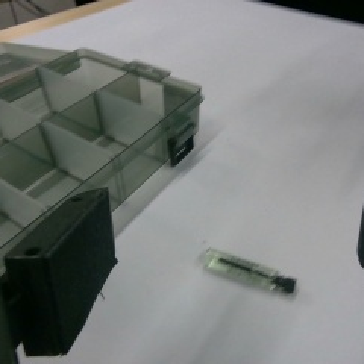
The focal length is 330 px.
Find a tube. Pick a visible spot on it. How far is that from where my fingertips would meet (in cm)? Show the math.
Where the fingertips would meet: pixel (239, 204), depth: about 11.4 cm
Tube: pixel (249, 268), depth: about 18.3 cm
Forward = object depth - fingertip depth = 18.3 - 11.4 = 6.9 cm
Right of the fingertips: about 1.2 cm
Down from the fingertips: about 4.1 cm
Straight-line distance = sqrt(forward^2 + right^2 + down^2) = sqrt(6.9^2 + 1.2^2 + 4.1^2) = 8.1 cm
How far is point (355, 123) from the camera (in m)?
0.30
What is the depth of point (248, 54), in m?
0.40
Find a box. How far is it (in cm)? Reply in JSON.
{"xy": [3, 152], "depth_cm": 19.6}
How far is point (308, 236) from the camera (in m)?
0.21
